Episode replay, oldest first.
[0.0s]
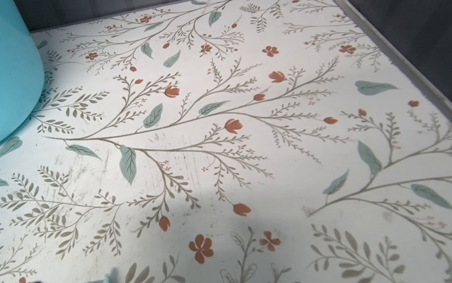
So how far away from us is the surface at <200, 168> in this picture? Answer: 20.4 cm.
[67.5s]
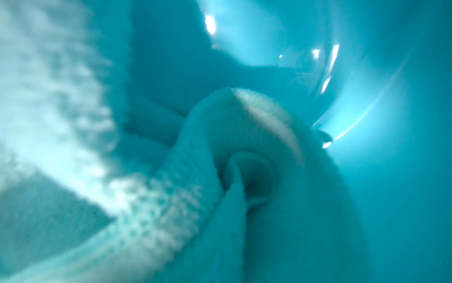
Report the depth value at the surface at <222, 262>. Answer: 6.6 cm.
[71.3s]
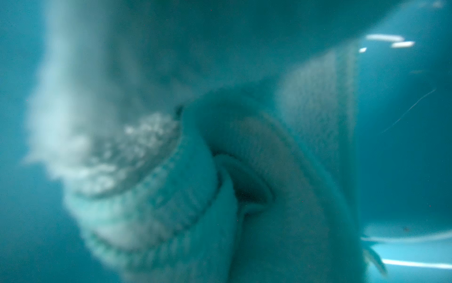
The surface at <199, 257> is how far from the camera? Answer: 6.8 cm.
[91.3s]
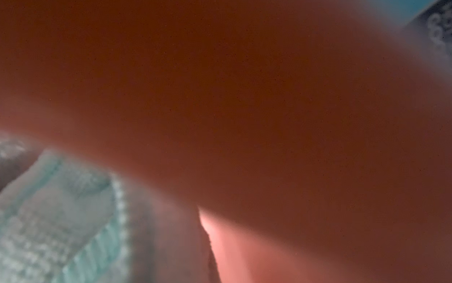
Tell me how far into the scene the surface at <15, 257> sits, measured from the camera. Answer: 4.2 cm.
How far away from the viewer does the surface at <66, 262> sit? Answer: 4.5 cm.
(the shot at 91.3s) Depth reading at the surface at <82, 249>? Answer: 4.8 cm.
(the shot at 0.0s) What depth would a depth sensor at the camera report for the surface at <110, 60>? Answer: 28.6 cm.
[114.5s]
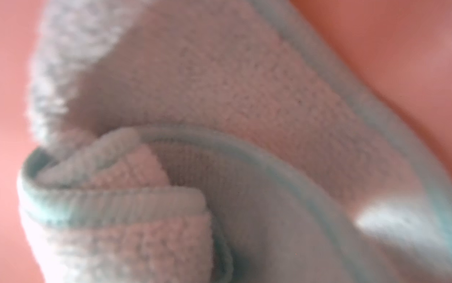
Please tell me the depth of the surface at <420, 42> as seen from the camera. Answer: 8.0 cm.
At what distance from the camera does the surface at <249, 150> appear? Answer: 7.9 cm.
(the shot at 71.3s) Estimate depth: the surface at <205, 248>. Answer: 7.0 cm.
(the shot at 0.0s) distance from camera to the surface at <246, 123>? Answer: 23.7 cm.
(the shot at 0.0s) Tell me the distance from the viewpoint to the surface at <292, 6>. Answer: 36.8 cm.
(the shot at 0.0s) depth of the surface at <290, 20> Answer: 34.7 cm.
